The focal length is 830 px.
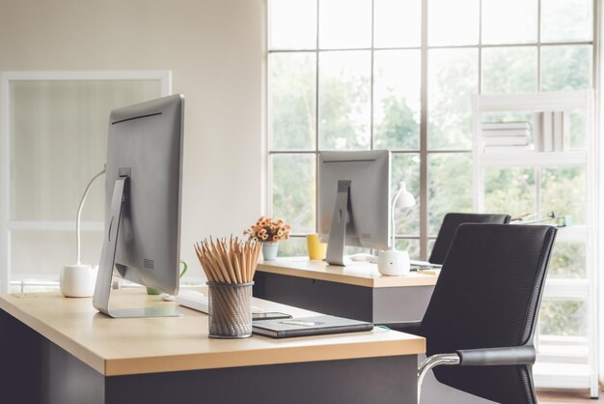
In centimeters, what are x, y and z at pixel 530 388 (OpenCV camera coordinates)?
(66, 53, 238)

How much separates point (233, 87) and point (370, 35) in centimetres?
101

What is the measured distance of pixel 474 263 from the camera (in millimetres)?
2666

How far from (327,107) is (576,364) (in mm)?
2335

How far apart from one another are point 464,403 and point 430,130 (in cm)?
258

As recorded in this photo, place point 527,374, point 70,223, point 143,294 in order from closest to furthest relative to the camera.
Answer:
point 527,374
point 143,294
point 70,223

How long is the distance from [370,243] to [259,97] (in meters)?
1.99

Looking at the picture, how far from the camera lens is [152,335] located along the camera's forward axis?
1889 mm

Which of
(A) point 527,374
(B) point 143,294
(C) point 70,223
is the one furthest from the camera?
(C) point 70,223

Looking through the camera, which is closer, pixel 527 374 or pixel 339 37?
pixel 527 374

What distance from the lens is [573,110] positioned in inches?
209

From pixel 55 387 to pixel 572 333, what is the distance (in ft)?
12.6

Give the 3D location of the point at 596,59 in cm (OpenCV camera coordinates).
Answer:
(193, -93, 542)

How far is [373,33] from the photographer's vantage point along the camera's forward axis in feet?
18.7

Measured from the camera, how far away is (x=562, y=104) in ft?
16.7

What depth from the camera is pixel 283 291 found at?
4.27 metres

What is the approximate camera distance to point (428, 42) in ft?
18.5

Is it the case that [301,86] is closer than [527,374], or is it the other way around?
[527,374]

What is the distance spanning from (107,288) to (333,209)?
6.99 feet

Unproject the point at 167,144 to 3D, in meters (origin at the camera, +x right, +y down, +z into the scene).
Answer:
(-0.34, -0.14, 2.06)

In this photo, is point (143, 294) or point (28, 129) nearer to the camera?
point (143, 294)

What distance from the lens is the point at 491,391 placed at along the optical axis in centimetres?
246

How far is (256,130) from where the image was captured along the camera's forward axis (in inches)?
223
